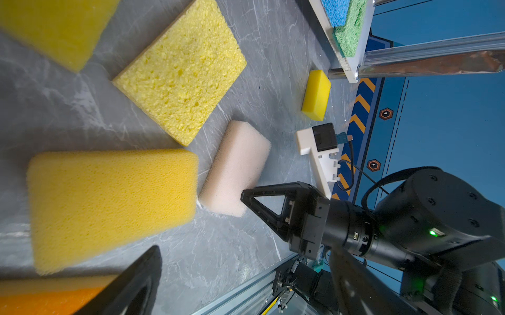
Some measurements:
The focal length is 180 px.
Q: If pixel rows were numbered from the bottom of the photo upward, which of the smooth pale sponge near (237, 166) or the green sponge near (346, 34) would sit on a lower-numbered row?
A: The smooth pale sponge.
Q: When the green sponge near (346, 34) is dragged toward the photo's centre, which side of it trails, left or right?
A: Right.
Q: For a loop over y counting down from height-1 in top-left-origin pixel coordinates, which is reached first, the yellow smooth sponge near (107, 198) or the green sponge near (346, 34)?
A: The yellow smooth sponge.
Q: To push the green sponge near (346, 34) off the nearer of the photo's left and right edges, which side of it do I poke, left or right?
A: Left.
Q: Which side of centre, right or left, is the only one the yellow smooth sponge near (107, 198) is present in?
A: Left.
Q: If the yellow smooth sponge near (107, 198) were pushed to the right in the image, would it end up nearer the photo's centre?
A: Yes.
